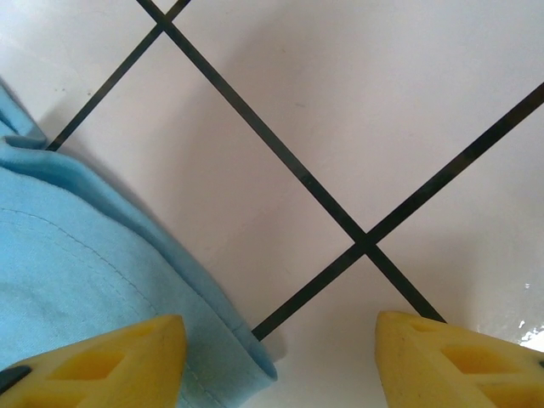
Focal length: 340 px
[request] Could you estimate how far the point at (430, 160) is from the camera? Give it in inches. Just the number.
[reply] 4
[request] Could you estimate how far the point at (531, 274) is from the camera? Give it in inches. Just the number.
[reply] 3
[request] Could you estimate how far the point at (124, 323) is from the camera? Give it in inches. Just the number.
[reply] 4
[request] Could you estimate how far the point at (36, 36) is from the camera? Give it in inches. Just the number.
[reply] 5
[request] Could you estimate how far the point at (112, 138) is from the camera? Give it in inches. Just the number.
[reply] 5
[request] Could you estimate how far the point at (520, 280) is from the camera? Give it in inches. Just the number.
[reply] 3
